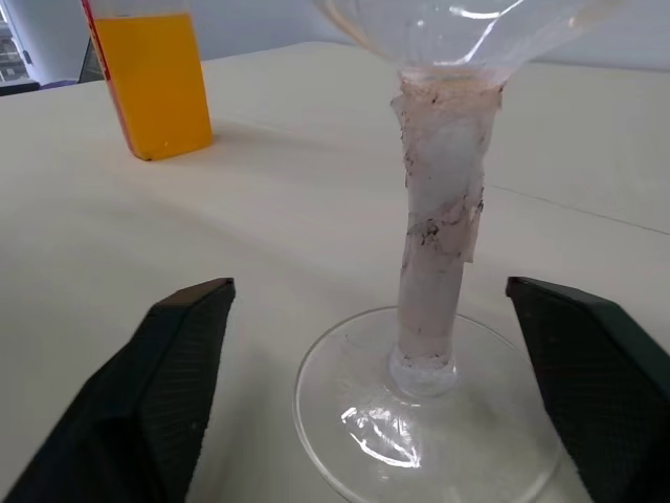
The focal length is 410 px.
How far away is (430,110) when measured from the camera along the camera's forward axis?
0.074 metres

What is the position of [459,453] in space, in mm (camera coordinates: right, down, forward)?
(35, 54, 108)

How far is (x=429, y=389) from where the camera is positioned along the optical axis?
0.122 metres

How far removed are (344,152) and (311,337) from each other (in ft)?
0.669

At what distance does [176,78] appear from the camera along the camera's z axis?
0.287 metres

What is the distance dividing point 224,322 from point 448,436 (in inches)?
2.71

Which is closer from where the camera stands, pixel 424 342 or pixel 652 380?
pixel 652 380

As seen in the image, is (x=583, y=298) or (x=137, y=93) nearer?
(x=583, y=298)

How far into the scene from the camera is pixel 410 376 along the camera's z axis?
0.124m

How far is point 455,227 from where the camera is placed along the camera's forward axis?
85 millimetres

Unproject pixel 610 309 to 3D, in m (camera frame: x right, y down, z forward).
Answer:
(0.050, 0.010, 0.072)

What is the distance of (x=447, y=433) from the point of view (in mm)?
113

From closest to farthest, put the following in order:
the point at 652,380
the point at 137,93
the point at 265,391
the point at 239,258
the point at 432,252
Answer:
the point at 652,380 < the point at 432,252 < the point at 265,391 < the point at 239,258 < the point at 137,93

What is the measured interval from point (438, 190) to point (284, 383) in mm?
82

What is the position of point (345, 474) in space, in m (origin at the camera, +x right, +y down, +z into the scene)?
(0.005, 0.058, 0.106)

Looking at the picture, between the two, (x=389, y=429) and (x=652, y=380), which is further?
(x=389, y=429)

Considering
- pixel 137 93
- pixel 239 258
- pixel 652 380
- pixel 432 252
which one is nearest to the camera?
pixel 652 380

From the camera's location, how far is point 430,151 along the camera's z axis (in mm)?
77

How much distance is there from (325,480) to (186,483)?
0.148 feet

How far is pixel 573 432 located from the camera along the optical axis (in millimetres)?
75

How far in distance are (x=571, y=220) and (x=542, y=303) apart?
16.1 cm

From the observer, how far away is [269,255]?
199 millimetres

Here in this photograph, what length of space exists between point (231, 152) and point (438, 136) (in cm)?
28.5
